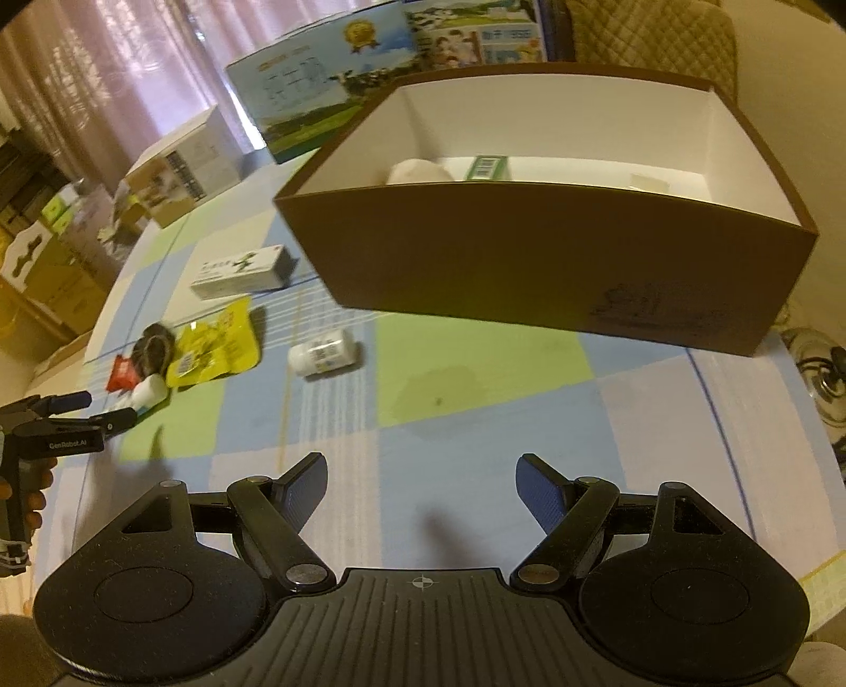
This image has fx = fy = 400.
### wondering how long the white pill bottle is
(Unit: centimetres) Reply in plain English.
Lengthwise, the white pill bottle comes in at around 5.4 cm.

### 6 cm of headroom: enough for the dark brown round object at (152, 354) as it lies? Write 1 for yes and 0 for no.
1

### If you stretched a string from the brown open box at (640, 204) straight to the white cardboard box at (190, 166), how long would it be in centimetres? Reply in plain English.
The real-world distance between the brown open box at (640, 204) and the white cardboard box at (190, 166) is approximately 65.8 cm.

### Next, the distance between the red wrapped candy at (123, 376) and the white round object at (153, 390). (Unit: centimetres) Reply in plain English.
A straight line from the red wrapped candy at (123, 376) to the white round object at (153, 390) would be 8.2 cm long.

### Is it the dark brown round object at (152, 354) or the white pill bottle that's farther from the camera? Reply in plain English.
Of the dark brown round object at (152, 354) and the white pill bottle, the more remote from the camera is the dark brown round object.

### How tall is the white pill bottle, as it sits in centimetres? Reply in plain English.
As it sits, the white pill bottle is 2.5 cm tall.

